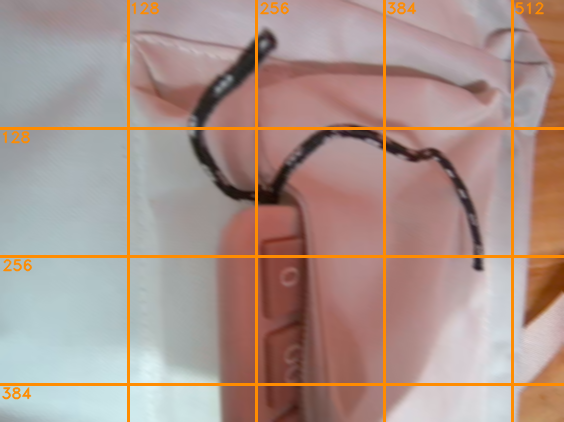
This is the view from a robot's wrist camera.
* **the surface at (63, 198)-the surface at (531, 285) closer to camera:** The surface at (63, 198)
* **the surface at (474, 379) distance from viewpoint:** 19.2 centimeters
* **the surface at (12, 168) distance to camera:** 12.6 centimeters
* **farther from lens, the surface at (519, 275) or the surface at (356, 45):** The surface at (519, 275)
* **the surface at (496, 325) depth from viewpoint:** 19.9 centimeters
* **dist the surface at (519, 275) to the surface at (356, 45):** 15.5 centimeters
